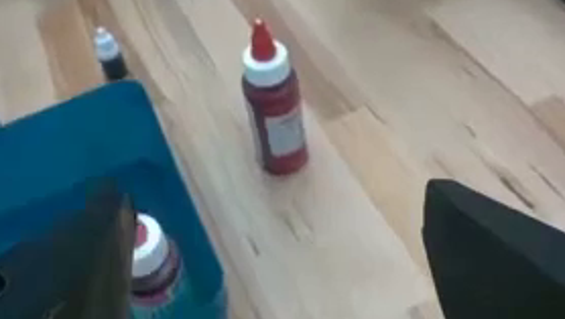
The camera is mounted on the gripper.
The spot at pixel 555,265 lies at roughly 8 cm from the camera.
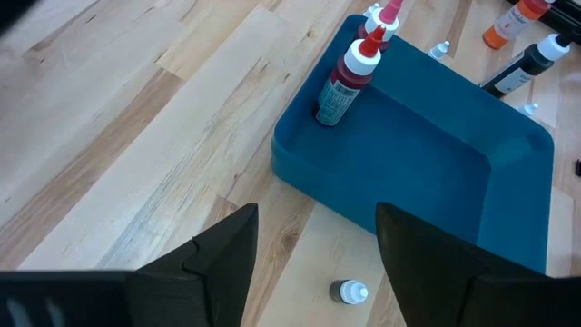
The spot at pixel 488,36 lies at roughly 45 cm from the camera.
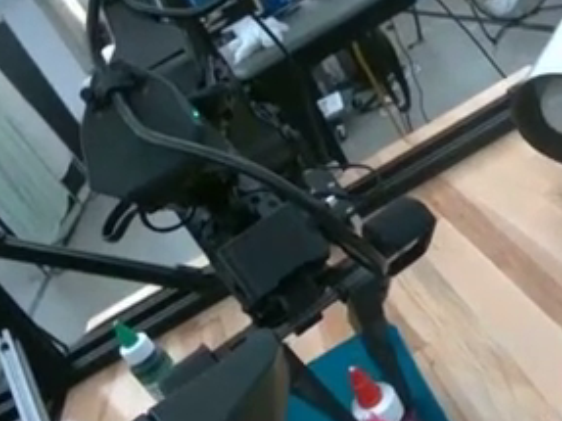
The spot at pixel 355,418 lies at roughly 36 cm from the camera.
